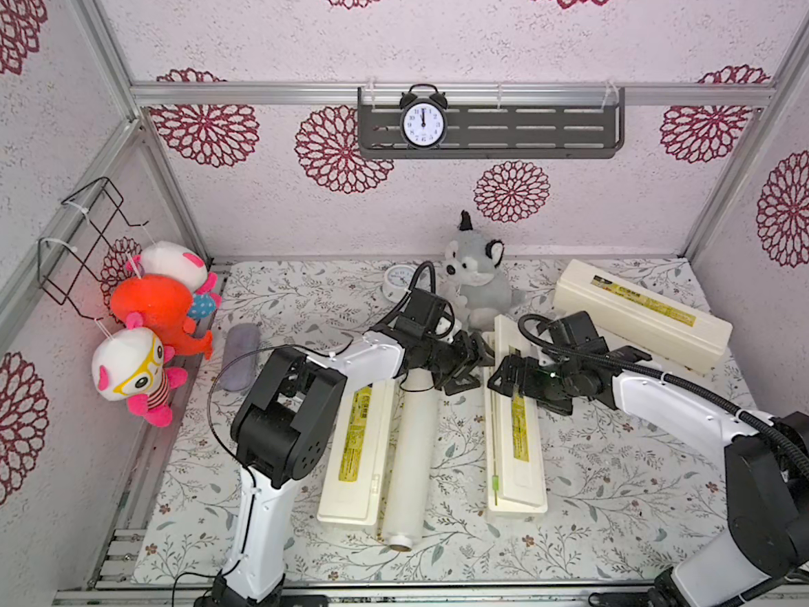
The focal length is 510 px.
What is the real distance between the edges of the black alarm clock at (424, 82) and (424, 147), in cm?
12.0
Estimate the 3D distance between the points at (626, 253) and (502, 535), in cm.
76.9
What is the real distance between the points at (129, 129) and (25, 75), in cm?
22.1
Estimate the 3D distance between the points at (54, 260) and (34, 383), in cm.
18.2
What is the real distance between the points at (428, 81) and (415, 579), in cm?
85.5
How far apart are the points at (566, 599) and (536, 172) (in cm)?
81.2
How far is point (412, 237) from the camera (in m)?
1.25
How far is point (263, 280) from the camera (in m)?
1.21
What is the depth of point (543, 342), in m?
0.73
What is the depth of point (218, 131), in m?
1.02
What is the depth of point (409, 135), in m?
0.92
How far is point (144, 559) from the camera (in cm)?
81.6
